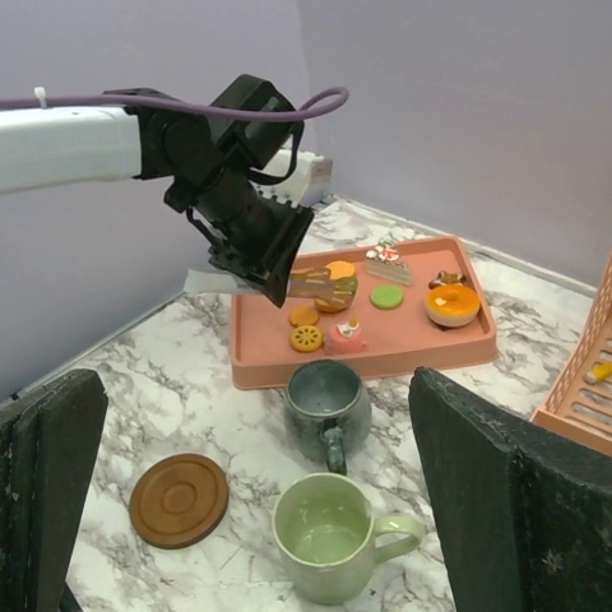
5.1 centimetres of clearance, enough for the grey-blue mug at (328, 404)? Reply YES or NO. NO
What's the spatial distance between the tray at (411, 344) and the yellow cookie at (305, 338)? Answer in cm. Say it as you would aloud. Fourteen centimetres
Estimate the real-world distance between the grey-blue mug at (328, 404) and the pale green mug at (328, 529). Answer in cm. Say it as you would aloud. Twelve centimetres
